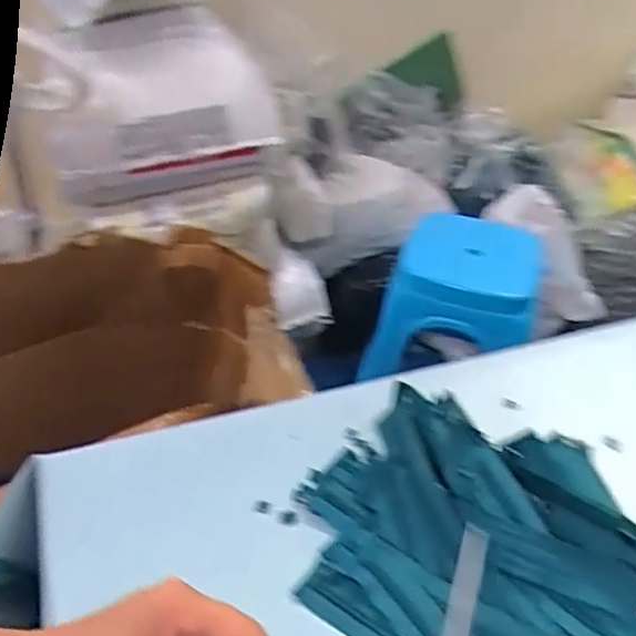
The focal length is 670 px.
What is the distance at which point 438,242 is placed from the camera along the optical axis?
1.309m

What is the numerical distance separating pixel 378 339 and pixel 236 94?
0.512m

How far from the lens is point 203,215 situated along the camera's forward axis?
114.5cm

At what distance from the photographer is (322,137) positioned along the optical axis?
4.460 ft

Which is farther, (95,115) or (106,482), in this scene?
(95,115)

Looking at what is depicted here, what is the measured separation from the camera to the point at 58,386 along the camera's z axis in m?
0.923

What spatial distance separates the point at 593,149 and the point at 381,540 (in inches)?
53.01

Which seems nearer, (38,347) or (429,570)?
(429,570)

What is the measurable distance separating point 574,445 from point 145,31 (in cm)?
88.8

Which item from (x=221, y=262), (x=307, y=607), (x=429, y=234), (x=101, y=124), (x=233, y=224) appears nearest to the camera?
(x=307, y=607)

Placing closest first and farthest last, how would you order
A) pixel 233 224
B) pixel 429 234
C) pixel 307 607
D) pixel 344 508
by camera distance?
pixel 307 607 < pixel 344 508 < pixel 233 224 < pixel 429 234

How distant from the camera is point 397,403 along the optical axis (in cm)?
56.6

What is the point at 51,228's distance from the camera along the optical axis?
3.518 feet

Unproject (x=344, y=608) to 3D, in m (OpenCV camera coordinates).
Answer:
(0.017, 0.193, 0.449)

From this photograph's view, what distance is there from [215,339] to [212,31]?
1.588 ft

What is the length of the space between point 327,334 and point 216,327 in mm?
455

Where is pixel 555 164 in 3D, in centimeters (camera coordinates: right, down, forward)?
(56.5, -36.5, 159.6)

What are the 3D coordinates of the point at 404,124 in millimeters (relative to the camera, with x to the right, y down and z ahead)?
(183, -407, 1417)

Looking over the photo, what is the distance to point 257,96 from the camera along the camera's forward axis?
1048mm

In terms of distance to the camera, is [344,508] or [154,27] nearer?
[344,508]

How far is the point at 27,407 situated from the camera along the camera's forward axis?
0.899 metres

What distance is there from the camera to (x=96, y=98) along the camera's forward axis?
1.027 m

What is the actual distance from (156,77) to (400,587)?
2.868 ft
